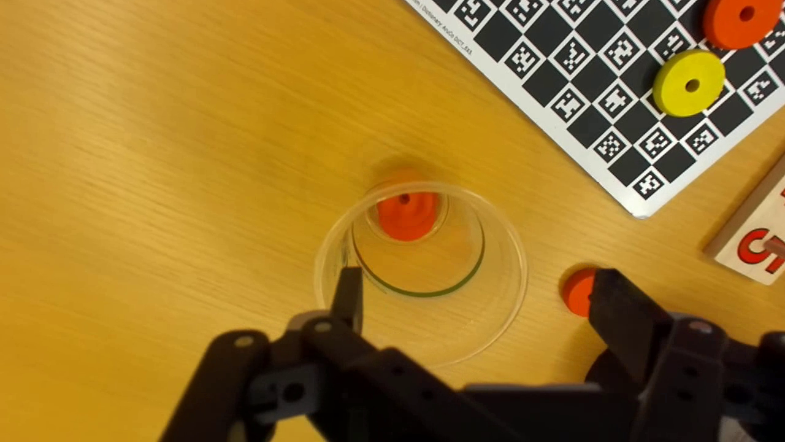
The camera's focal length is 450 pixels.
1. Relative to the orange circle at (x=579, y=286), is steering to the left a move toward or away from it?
Away from.
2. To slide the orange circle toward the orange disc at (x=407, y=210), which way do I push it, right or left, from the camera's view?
Left.
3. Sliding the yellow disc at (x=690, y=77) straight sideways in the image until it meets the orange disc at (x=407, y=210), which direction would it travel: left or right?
Left.
